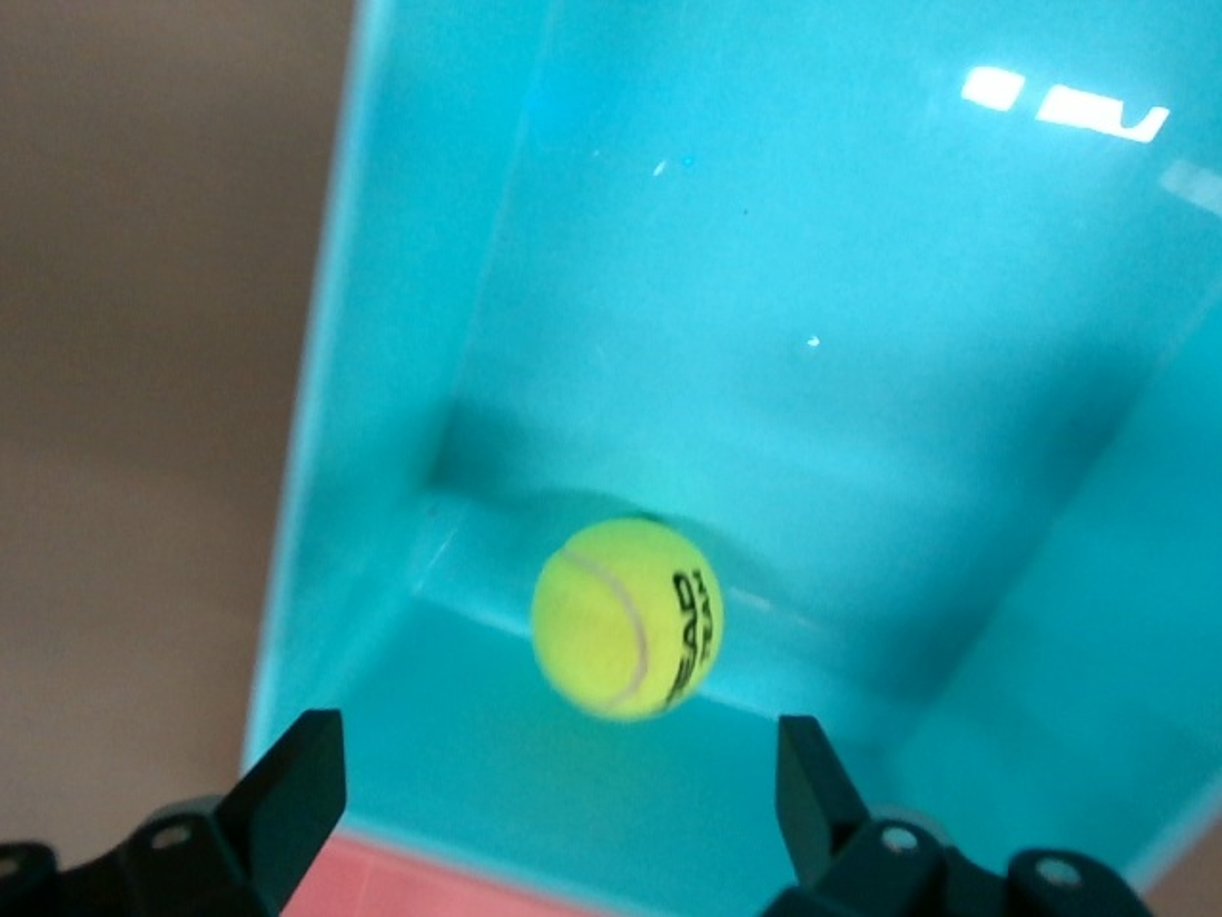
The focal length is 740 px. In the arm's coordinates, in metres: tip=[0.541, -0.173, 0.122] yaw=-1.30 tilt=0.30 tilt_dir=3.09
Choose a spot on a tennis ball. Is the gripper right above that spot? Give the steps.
Tennis ball: pixel (625, 612)
Where the gripper would land: (604, 544)
Offset right in the image ≈ 0.009 m
Offset up in the image ≈ -0.014 m
Image right, in the arm's axes = (cos(yaw), sin(yaw)) = (cos(-1.30), sin(-1.30)) = (0.267, -0.964)
Image up, in the arm's axes = (-sin(yaw), cos(yaw)) = (0.964, 0.267)
Move = offset right × image right + offset up × image up = 0.009 × (0.267, -0.964) + (-0.014) × (0.964, 0.267) = (-0.011, -0.012) m
Goal = tip + move = (0.541, -0.173) + (-0.011, -0.012) = (0.530, -0.185) m
Length of the move = √((-0.011)² + (-0.012)²) = 0.016 m
Lined up (within 0.02 m)? 0.016 < 0.02, so yes
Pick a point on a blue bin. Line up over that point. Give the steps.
Blue bin: pixel (837, 287)
Where the gripper would land: (604, 544)
Offset right in the image ≈ 0.073 m
Offset up in the image ≈ 0.078 m
Image right, in the arm's axes = (cos(yaw), sin(yaw)) = (cos(-1.30), sin(-1.30)) = (0.267, -0.964)
Image up, in the arm's axes = (-sin(yaw), cos(yaw)) = (0.964, 0.267)
Move = offset right × image right + offset up × image up = 0.073 × (0.267, -0.964) + 0.078 × (0.964, 0.267) = (0.095, -0.050) m
Goal = tip + move = (0.541, -0.173) + (0.095, -0.050) = (0.636, -0.223) m
Length of the move = √(0.095² + (-0.050)²) = 0.107 m
Lined up before moving (within 0.02 m)? 0.107 ≥ 0.02, so no
